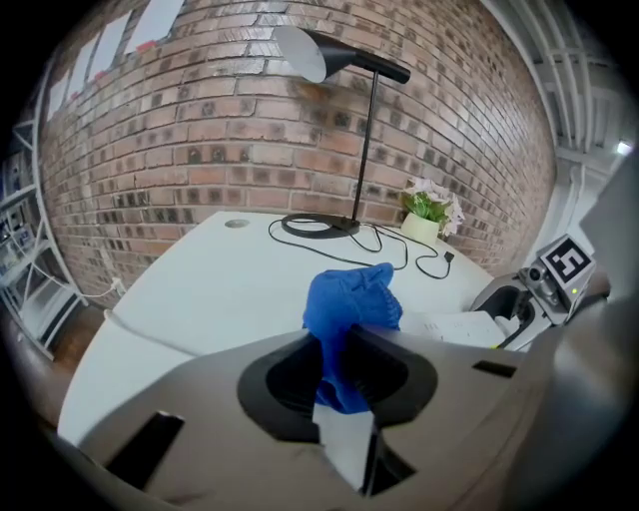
[request] Which one is farther, camera-wise: the point at [336, 194] or the point at [377, 262]?
A. the point at [336, 194]
B. the point at [377, 262]
[reply] A
[request] Which one is farther, camera-wise: the point at [449, 214] or the point at [453, 167]?
A. the point at [449, 214]
B. the point at [453, 167]
[reply] B
[request] Which one is farther, camera-wise: the point at [228, 131] or the point at [464, 229]?
A. the point at [464, 229]
B. the point at [228, 131]
[reply] A
[request] Report the depth value at the point at [450, 166].
A. 91.7cm
B. 45.9cm
[reply] B
[request] How far is the point at [450, 166] from the point at [453, 167]?
A. 4.3cm
B. 2.1cm
[reply] B
